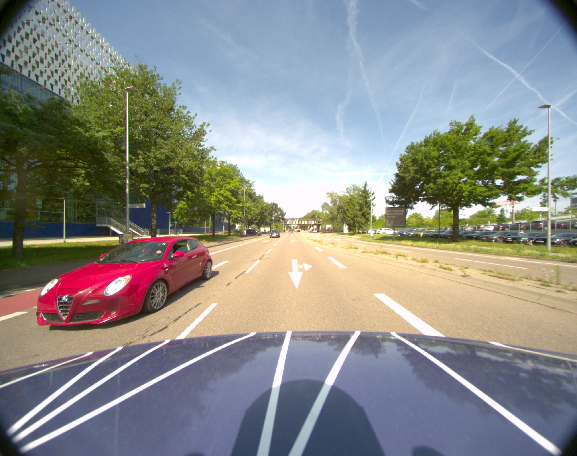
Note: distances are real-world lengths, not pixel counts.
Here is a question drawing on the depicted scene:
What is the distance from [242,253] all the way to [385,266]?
9.45m

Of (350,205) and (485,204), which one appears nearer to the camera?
(485,204)

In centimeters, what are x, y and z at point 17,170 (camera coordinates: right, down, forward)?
(-1673, -367, 1247)

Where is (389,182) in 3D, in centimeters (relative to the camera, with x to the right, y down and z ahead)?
(1304, -623, 2652)

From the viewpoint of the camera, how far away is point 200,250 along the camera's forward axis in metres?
6.39

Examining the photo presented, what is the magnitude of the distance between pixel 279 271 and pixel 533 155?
28059mm

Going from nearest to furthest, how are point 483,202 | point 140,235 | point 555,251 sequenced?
point 555,251
point 483,202
point 140,235

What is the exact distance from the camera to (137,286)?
12.0 ft

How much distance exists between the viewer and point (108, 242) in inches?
827

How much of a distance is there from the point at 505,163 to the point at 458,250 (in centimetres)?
938

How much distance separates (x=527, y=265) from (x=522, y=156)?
534 inches

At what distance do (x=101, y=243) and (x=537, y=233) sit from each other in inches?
2263

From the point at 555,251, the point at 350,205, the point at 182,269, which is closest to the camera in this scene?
the point at 182,269

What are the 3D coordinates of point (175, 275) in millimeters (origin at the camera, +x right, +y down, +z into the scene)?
(-2622, 1039, 4654)

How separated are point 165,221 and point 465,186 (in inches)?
1966

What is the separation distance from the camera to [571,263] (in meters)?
10.4

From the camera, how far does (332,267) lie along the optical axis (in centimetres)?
855

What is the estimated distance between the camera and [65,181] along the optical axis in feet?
47.9

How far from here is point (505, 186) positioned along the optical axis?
21.1m

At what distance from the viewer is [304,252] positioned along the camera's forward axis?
14.1 meters

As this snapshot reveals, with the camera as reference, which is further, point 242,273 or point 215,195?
point 215,195

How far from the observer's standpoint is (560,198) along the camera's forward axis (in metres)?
17.5

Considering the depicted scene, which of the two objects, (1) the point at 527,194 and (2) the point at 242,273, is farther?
(1) the point at 527,194
